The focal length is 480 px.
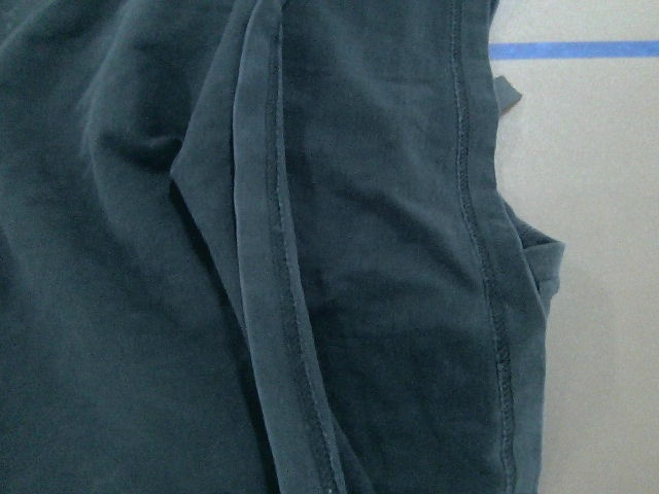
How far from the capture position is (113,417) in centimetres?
20.8

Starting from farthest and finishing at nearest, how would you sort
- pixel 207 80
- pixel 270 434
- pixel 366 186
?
1. pixel 207 80
2. pixel 366 186
3. pixel 270 434

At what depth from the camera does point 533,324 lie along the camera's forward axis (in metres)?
0.200

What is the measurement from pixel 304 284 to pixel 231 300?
3.4 centimetres

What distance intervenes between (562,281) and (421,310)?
7.8 centimetres

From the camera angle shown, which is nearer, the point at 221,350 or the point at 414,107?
the point at 221,350

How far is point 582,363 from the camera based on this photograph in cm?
21.9

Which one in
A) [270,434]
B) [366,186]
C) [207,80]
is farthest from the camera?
[207,80]

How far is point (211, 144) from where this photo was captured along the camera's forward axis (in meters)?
0.232

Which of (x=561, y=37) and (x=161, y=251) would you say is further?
(x=561, y=37)

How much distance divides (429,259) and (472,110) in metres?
0.082

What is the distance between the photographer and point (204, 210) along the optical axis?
0.225 metres

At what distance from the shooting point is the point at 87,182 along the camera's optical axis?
234 mm

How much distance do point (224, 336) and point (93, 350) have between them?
6.0 centimetres

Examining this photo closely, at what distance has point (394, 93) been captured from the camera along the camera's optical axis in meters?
0.236

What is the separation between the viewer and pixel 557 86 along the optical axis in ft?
0.831

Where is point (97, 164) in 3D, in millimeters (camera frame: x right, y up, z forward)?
(-114, 40, 232)

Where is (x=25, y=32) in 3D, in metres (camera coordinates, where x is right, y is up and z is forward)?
(-0.165, 0.115, 0.255)

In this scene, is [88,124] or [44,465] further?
[88,124]

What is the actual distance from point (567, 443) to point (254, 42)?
24.1cm

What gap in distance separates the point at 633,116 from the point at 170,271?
9.75 inches

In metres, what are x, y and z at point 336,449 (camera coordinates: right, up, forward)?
(0.002, -0.084, 0.196)

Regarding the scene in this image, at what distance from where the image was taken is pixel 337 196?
223mm
